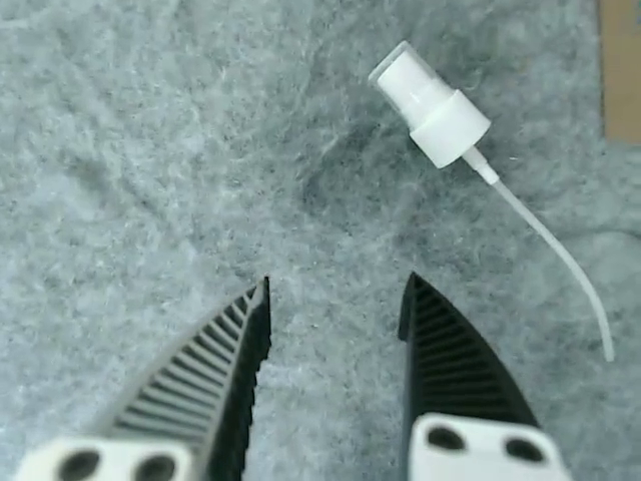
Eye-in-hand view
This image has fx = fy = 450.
camera depth of the spot at x=425, y=245 (centimetres):
16
spatial distance the spot at x=32, y=114 to the spot at x=75, y=20 (centimetres):
4
depth to the spot at x=30, y=76 (centimetres):
16
the spot at x=32, y=114 depth from viewpoint (centimetres):
16
real distance the spot at x=30, y=76 to the spot at x=530, y=52 (centimetres):
18
